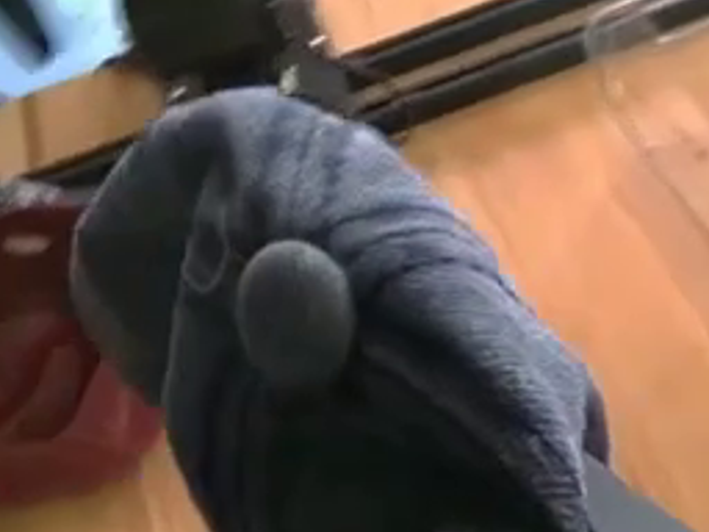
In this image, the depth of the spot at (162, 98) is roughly 70 cm.
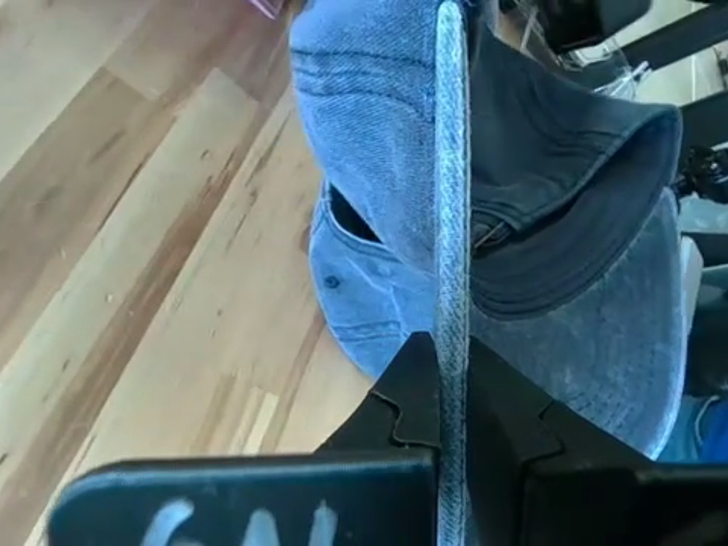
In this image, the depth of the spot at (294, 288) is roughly 33 cm.
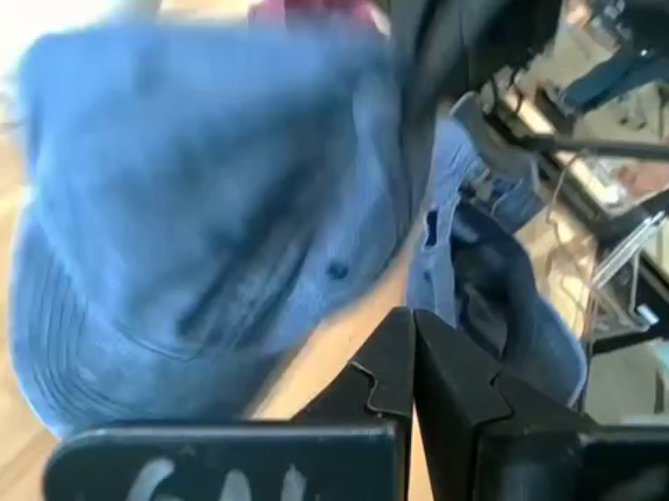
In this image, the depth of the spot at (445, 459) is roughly 7 cm.
